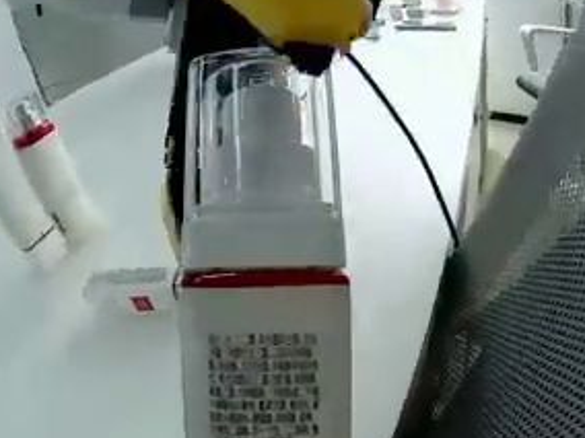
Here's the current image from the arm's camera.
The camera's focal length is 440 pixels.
please estimate depth for the point at (31, 77)
2522 millimeters

i need the depth for the point at (281, 286)
66 millimeters

Camera-to-point at (62, 171) range?
378 millimeters

Looking at this photo, is the point at (64, 358) or the point at (579, 420) farther from where the picture was taken?
The point at (64, 358)

For this image, determine the depth of the point at (252, 66).
75 millimeters

What distance separates the point at (429, 317) from the camera?
254 millimeters

